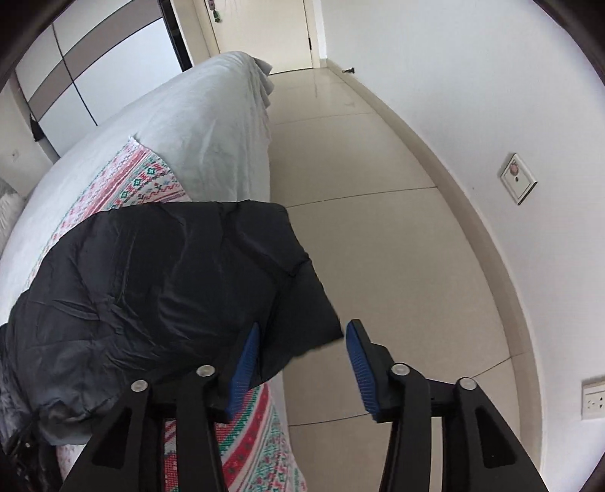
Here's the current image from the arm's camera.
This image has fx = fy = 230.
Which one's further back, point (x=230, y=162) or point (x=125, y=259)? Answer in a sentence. Point (x=230, y=162) is the more distant one.
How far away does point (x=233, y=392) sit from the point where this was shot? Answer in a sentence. The camera is 60 mm from point (x=233, y=392).
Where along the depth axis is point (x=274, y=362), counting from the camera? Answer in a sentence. Point (x=274, y=362) sits about 100 mm away.
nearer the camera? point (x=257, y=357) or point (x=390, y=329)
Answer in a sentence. That would be point (x=257, y=357).
